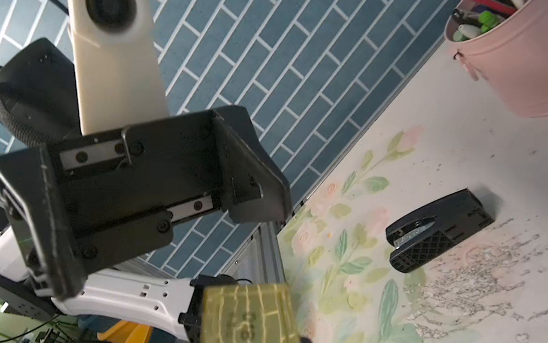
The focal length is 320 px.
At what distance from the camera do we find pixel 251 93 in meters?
0.631

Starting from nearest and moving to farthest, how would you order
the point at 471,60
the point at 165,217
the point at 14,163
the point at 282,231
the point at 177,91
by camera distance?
the point at 14,163 < the point at 165,217 < the point at 471,60 < the point at 177,91 < the point at 282,231

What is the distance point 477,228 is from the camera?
1.099ft

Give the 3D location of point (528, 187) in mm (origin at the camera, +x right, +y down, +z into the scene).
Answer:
(239, 14, 326)

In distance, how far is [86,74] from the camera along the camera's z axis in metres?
0.153

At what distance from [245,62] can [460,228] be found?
43.7 cm

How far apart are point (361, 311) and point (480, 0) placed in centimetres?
33.5

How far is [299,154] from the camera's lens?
69.9 cm

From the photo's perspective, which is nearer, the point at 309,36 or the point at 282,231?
the point at 309,36

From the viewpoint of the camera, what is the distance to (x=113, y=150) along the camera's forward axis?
15.1 centimetres

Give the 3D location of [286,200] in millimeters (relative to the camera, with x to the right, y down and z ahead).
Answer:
(5, 13, 155)

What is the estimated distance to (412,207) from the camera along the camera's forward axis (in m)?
0.422

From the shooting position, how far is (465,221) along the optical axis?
13.10 inches

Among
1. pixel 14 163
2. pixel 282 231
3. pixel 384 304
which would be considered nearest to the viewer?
pixel 14 163

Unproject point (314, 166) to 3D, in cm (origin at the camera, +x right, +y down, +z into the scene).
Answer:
(8.6, -1.1, 71.5)

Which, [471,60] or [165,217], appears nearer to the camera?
[165,217]

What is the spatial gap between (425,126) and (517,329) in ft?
0.908

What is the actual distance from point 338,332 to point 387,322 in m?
0.070

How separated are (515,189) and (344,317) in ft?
0.746

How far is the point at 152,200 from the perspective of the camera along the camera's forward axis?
0.158 m

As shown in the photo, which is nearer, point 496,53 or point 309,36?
point 496,53

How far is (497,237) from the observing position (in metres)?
0.321

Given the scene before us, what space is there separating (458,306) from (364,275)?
123 mm
